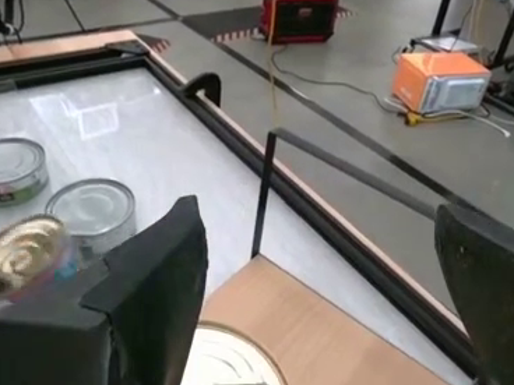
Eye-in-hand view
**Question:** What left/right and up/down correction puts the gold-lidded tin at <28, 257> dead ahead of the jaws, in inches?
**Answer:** 8.9 inches left, 6.5 inches down

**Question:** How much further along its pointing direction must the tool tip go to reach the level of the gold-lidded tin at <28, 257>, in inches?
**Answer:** 8.8 inches

